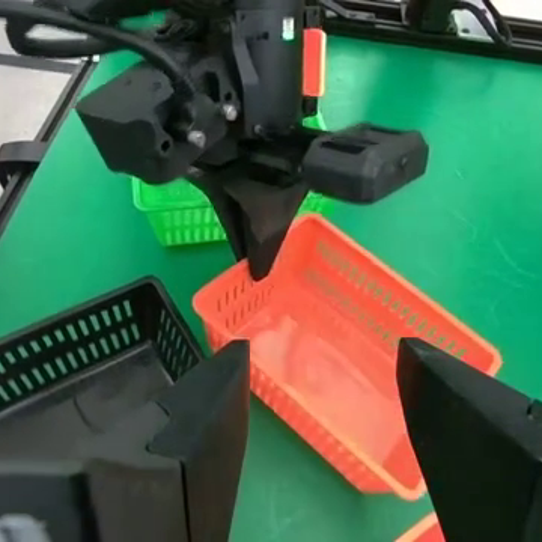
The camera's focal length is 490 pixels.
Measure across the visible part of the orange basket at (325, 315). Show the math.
Actual size ≈ 10.5 cm
Opposite edges: (287, 422), (400, 277)
Size in pixels = √((400 − 287)² + (422 − 277)²) = 184 px
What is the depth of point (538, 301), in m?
0.374
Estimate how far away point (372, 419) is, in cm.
30.4
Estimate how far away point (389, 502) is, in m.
0.281
